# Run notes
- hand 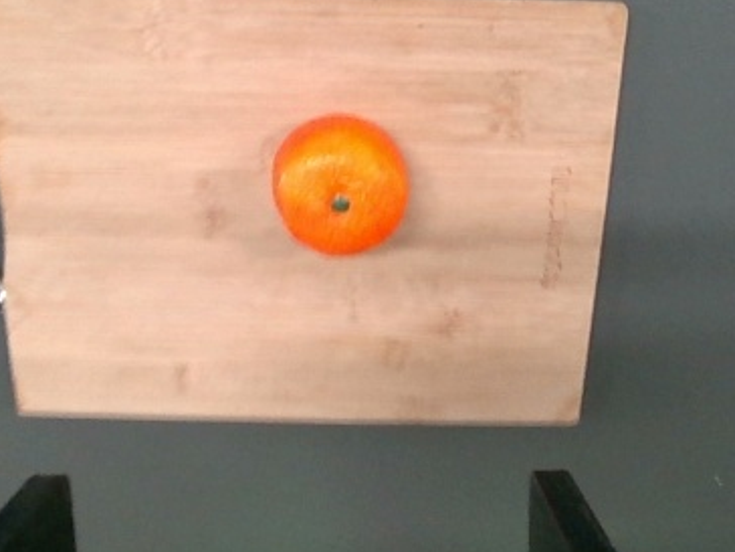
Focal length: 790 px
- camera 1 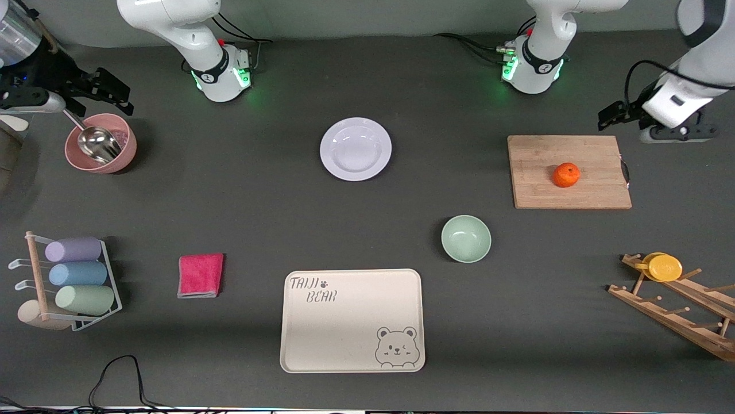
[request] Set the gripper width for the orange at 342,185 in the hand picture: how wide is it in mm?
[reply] 64 mm
